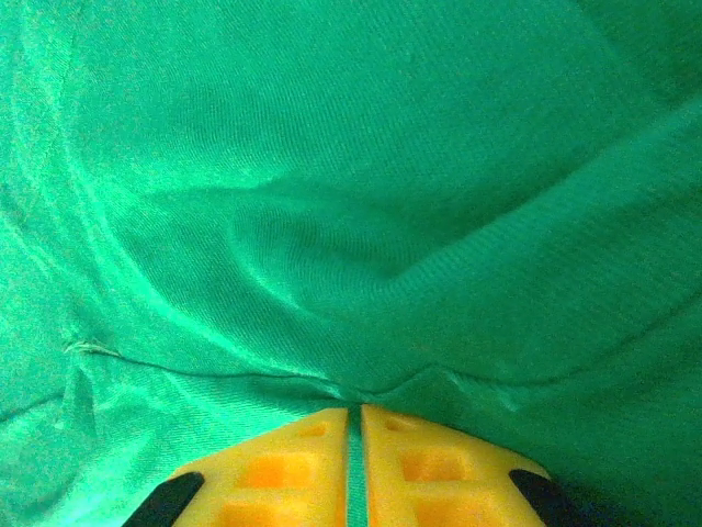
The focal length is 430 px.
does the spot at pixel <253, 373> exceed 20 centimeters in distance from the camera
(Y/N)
N

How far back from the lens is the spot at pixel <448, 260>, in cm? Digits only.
6.6

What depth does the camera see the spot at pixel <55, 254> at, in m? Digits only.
0.150

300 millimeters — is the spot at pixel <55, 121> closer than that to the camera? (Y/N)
Y

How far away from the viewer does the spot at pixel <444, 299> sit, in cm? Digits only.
6.6

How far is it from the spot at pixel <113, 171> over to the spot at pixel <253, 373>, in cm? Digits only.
6.3

